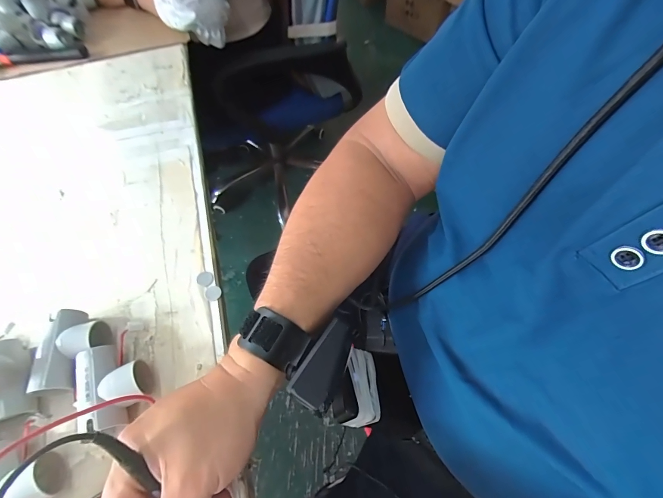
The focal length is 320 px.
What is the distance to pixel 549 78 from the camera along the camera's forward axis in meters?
0.17

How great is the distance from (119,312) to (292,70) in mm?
654

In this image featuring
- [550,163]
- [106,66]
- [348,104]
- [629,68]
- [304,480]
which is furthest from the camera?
[348,104]

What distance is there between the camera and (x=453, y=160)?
0.25 meters

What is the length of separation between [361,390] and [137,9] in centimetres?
88.1

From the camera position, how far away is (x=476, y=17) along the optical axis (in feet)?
0.68

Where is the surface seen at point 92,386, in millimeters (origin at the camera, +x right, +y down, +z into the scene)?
(-207, 119, 275)

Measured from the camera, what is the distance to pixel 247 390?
0.23 meters

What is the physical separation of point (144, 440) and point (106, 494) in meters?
0.04

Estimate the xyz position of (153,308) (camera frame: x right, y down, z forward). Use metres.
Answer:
(-0.192, 0.064, 0.343)

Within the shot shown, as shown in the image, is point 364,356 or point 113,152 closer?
point 364,356

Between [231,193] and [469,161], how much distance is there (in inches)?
49.11

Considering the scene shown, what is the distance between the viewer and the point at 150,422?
21.2cm

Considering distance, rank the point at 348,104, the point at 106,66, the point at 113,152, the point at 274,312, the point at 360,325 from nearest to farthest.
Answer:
the point at 274,312 → the point at 360,325 → the point at 113,152 → the point at 106,66 → the point at 348,104

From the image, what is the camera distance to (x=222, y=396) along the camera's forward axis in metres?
0.22

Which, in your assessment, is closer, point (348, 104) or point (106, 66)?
point (106, 66)

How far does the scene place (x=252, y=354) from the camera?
0.780 feet

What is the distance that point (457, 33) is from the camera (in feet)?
0.73

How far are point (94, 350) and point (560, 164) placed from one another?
38.7 cm

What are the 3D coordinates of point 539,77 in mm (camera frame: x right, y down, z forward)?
(115, -95, 175)

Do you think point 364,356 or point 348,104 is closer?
point 364,356

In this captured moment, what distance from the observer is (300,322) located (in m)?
0.26

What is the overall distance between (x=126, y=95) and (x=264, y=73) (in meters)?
0.30
